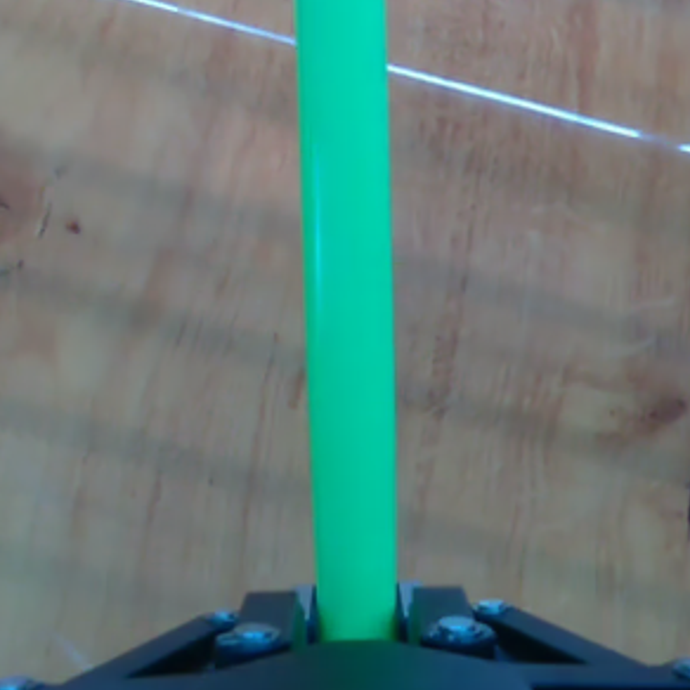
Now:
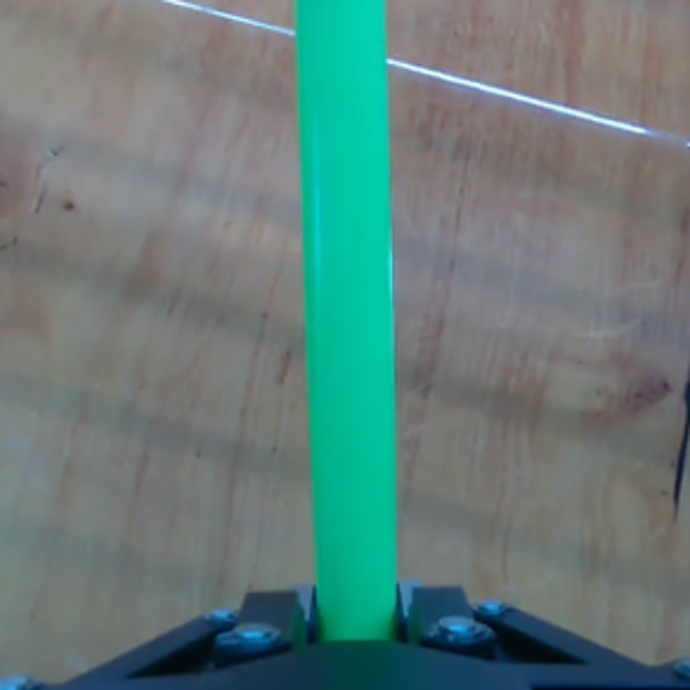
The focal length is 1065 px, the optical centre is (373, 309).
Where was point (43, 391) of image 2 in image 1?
[53, 419]
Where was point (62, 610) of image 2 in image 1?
[78, 643]
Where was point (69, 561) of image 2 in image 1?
[84, 592]
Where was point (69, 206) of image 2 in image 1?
[74, 228]
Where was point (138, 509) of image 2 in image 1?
[151, 538]
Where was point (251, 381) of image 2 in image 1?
[263, 406]
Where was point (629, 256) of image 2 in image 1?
[643, 272]
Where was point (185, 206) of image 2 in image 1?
[192, 226]
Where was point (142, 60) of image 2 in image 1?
[146, 72]
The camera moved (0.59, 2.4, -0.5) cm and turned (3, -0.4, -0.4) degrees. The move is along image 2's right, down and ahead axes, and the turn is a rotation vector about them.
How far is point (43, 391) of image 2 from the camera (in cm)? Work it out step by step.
Match in image 1: (53, 419)
Lens distortion: small
Corrected for the turn = (53, 419) rotated by (-3, 0.4, 0.4) degrees = (58, 473)
Parallax in y = 473 - 391 = 82 px
Pixels from centre = 473 - 309 = 164 px
Depth = (focal length * move down - pixels from centre * move ahead) / parallax = (1065 * 2.4 - 164 * (-0.5)) / 82 = (2556 - (-82)) / 82 = 2638 / 82 = 32.2 cm
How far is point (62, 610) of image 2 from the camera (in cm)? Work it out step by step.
Match in image 1: (78, 643)
Lens distortion: small
Corrected for the turn = (78, 643) rotated by (-3, 0.4, 0.4) degrees = (78, 703)
Parallax in y = 703 - 610 = 93 px
Pixels from centre = 703 - 309 = 394 px
Depth = (focal length * move down - pixels from centre * move ahead) / parallax = (1065 * 2.4 - 394 * (-0.5)) / 93 = (2556 - (-197)) / 93 = 2753 / 93 = 29.6 cm
